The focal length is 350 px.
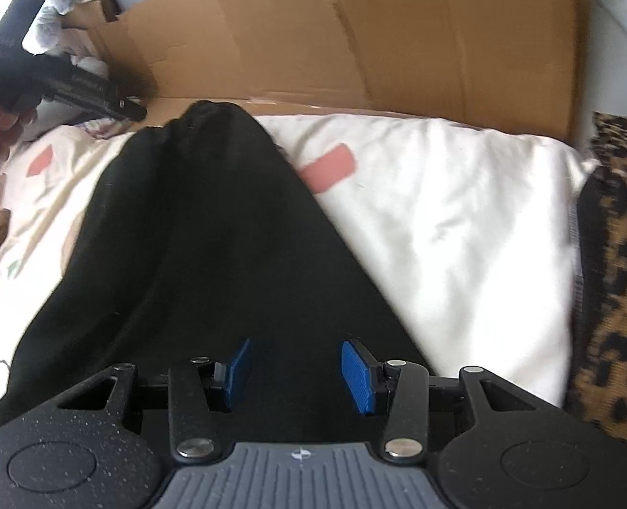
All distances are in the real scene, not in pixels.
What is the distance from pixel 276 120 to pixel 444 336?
0.318m

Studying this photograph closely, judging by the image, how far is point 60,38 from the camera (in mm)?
575

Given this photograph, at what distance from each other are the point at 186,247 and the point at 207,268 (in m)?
0.037

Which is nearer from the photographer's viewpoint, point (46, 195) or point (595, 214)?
point (595, 214)

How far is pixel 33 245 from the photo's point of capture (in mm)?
403

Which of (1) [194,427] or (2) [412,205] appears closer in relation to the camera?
(1) [194,427]

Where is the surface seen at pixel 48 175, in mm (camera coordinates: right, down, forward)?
(-462, -141, 489)

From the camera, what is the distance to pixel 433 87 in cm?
32.1

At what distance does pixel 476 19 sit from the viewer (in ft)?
0.751

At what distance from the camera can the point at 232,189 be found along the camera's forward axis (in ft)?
1.006

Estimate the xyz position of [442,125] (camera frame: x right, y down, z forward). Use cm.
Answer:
(11.9, -11.8, 29.9)

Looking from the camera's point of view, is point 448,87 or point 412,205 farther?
point 448,87

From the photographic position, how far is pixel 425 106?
34.8 centimetres

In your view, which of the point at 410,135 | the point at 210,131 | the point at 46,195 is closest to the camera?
the point at 410,135

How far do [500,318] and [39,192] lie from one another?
0.663 meters

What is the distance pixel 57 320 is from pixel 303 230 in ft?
0.771

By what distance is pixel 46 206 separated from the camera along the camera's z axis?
44.4 centimetres

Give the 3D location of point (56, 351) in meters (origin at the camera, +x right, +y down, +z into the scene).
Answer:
(-0.219, 0.081, 0.240)

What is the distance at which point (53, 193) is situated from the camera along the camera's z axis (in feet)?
1.517

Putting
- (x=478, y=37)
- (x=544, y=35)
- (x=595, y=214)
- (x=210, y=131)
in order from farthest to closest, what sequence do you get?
(x=210, y=131) → (x=478, y=37) → (x=544, y=35) → (x=595, y=214)

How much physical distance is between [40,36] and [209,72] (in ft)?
1.716

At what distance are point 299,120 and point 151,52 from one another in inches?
16.52

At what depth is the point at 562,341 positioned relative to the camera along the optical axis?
0.508ft
